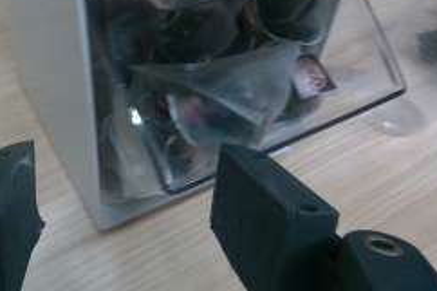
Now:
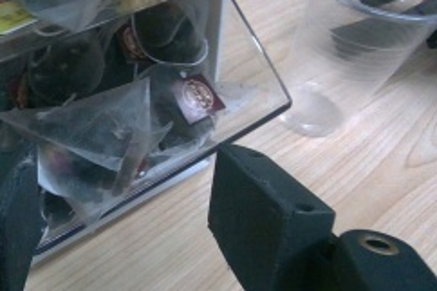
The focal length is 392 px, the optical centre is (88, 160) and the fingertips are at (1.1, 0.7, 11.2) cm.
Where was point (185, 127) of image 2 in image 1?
[293, 103]
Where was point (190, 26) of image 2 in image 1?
[311, 6]
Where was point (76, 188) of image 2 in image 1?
[212, 140]
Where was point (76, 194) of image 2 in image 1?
[211, 145]
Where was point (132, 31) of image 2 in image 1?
[253, 7]
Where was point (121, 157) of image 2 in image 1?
[263, 112]
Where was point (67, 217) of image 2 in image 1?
[185, 171]
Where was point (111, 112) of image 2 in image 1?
[248, 73]
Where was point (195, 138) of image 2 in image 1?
[301, 115]
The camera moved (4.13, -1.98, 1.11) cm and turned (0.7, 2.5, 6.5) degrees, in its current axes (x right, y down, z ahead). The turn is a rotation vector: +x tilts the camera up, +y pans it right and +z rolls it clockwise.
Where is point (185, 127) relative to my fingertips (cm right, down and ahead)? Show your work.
In image 1: (293, 103)
Lens distortion: small
Corrected for the turn = (293, 103) rotated by (-0.7, -2.5, -6.5) degrees = (264, 88)
Shift in x = 264 − 185 = 79 px
Pixels from centre = 264 − 88 = 176 px
Depth = (focal length × move right − pixels from centre × move ahead) ÷ shift = (392 × 4.13 − 176 × 1.11) ÷ 79 = (1618.96 − 195.36) ÷ 79 = 1423.6 ÷ 79 = 18.0 cm
Right of the camera = (x − centre x) × depth ÷ focal length = (185 − 88) × 18.0 ÷ 392 = 4.5 cm
Down from the camera = (y − centre y) × depth ÷ focal length = (127 − 160) × 18.0 ÷ 392 = -1.5 cm
From the fingertips = (right, down, depth) − fingertips = (4.5, -1.5, 18.0) − (1.1, 0.7, 11.2) = (3.4, -2.2, 6.8) cm
Between the fingers? no
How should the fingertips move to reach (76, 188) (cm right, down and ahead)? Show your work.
In image 1: (212, 140)
Lens distortion: small
Corrected for the turn = (212, 140) rotated by (-0.7, -2.5, -6.5) degrees = (191, 132)
Shift in x = 191 − 76 = 115 px
Pixels from centre = 191 − 88 = 103 px
Depth = (focal length × move right − pixels from centre × move ahead) ÷ shift = (392 × 4.13 − 103 × 1.11) ÷ 115 = (1618.96 − 114.33) ÷ 115 = 1504.63 ÷ 115 = 13.1 cm
Right of the camera = (x − centre x) × depth ÷ focal length = (76 − 88) × 13.1 ÷ 392 = -0.4 cm
Down from the camera = (y − centre y) × depth ÷ focal length = (188 − 160) × 13.1 ÷ 392 = 0.9 cm
From the fingertips = (right, down, depth) − fingertips = (-0.4, 0.9, 13.1) − (1.1, 0.7, 11.2) = (-1.5, 0.2, 1.9) cm
Between the fingers? no
